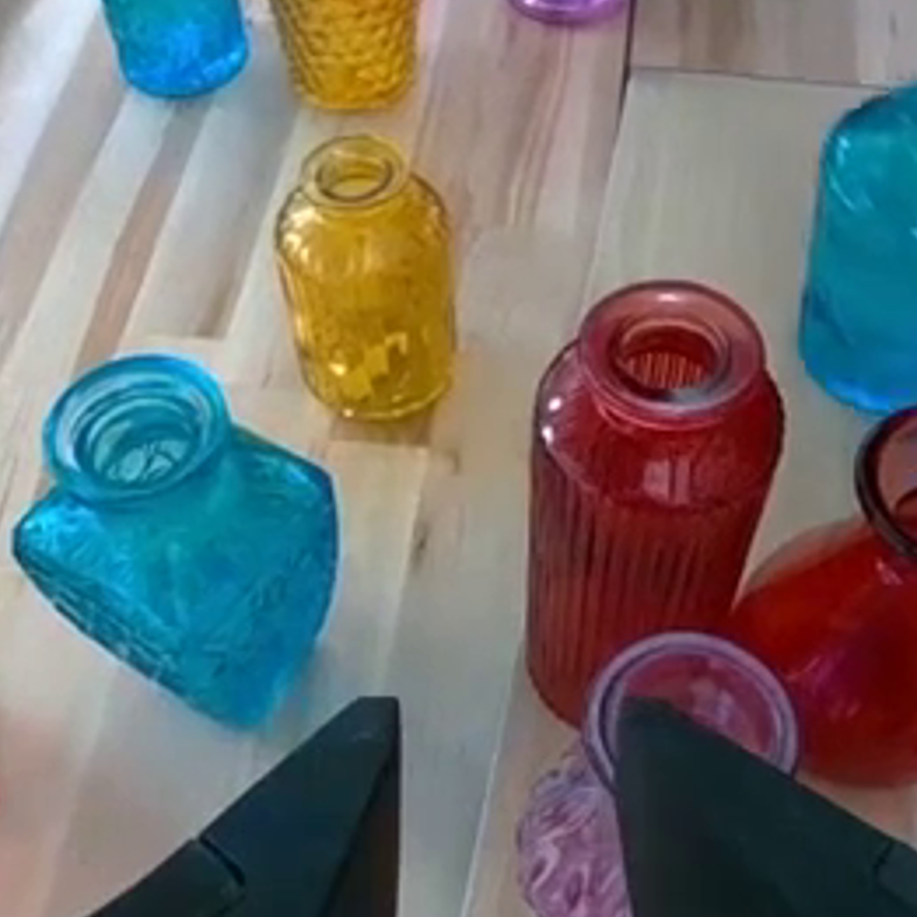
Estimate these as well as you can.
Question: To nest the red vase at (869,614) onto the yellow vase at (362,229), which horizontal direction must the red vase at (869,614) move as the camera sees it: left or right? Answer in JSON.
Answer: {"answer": "left"}

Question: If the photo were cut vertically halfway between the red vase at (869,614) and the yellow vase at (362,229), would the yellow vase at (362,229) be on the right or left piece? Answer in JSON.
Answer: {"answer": "left"}

